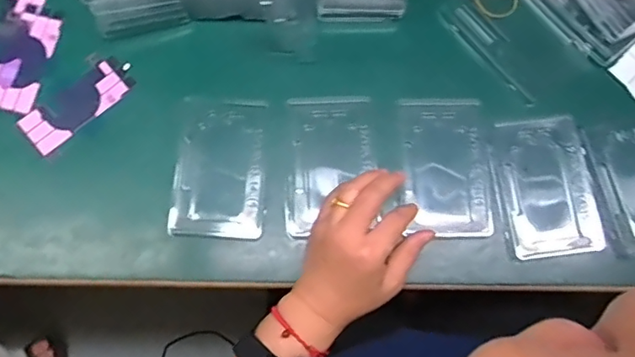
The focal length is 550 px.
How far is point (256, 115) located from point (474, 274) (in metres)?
0.251

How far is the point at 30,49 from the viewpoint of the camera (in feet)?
1.771

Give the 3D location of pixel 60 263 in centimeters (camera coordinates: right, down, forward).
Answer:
(-23.5, 7.8, 50.5)

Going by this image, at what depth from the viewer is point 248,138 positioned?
519mm

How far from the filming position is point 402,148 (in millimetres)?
525

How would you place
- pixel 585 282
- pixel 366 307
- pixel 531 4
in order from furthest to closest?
pixel 531 4
pixel 585 282
pixel 366 307

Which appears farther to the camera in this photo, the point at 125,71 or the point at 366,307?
the point at 125,71

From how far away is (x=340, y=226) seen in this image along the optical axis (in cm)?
44.6

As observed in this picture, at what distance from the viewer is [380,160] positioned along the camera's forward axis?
20.60 inches

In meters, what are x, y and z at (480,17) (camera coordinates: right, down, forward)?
(0.163, -0.162, 0.555)

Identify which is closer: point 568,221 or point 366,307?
point 366,307

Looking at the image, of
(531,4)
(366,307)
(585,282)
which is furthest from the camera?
(531,4)

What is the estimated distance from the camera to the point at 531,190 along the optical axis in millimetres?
520

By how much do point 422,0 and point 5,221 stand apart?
453 mm

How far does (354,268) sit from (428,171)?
0.449 ft

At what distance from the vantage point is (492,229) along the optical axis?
1.671 ft

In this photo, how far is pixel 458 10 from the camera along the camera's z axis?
558 millimetres

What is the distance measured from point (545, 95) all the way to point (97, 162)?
43.3cm

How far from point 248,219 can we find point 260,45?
170 mm

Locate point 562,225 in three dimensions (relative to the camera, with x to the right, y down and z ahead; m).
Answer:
(0.227, 0.043, 0.513)

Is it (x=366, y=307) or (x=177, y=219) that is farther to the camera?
(x=177, y=219)

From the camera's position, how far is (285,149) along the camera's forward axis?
521 millimetres

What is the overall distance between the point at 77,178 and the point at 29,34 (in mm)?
155
